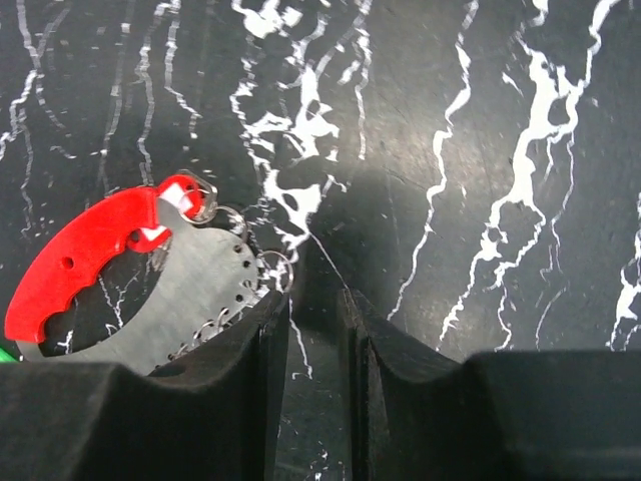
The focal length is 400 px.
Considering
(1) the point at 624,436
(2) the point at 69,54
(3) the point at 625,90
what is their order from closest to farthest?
(1) the point at 624,436
(3) the point at 625,90
(2) the point at 69,54

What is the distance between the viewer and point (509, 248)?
0.18 meters

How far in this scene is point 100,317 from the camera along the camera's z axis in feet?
0.68

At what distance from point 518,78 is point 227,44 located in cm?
12.9

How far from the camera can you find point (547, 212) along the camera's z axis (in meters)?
0.17

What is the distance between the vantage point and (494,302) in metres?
0.18

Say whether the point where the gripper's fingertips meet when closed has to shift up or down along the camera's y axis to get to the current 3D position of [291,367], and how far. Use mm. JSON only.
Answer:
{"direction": "down", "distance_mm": 45}

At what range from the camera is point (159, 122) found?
0.19 metres

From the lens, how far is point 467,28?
16.6 cm

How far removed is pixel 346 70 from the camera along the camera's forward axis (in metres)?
0.17

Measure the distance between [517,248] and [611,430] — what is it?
0.531 feet

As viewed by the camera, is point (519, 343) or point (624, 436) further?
point (519, 343)

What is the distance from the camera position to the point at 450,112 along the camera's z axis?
172 mm

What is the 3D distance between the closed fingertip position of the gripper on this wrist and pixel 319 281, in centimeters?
4.2

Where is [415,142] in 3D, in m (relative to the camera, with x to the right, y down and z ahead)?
(0.042, -0.045, 0.176)

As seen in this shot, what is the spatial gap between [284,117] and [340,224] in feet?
0.18

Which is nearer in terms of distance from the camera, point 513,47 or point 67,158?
point 513,47

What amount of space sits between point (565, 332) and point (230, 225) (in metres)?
0.17

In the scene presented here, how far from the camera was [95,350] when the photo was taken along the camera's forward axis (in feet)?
0.69

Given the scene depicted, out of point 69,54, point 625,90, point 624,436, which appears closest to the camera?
point 624,436

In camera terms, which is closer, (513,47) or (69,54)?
(513,47)

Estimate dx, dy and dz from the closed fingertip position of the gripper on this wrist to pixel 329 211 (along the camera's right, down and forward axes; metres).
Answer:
(0.012, -0.032, 0.036)

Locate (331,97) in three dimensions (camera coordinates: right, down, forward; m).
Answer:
(0.004, -0.066, 0.177)

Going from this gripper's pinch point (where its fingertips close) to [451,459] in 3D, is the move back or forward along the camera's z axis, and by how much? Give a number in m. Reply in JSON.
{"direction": "back", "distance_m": 0.106}

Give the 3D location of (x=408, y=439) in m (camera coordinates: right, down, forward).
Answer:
(0.013, 0.029, 0.057)

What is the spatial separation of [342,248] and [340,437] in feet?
0.32

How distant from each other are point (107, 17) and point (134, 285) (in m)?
0.13
